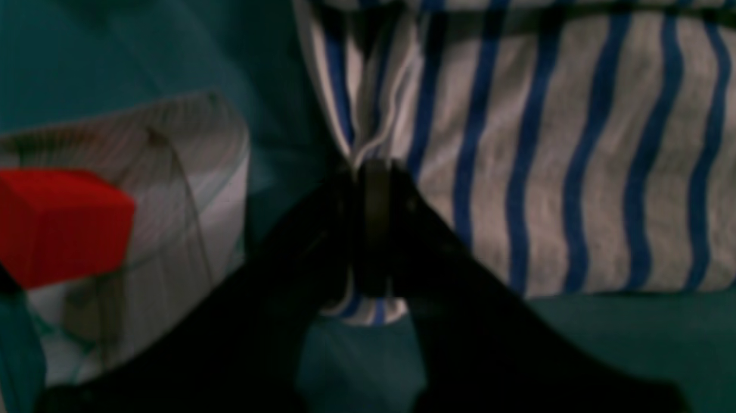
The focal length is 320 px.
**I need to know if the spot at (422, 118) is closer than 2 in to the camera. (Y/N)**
N

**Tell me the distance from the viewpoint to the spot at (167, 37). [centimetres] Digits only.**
11.2

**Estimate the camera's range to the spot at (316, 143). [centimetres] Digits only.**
11.5

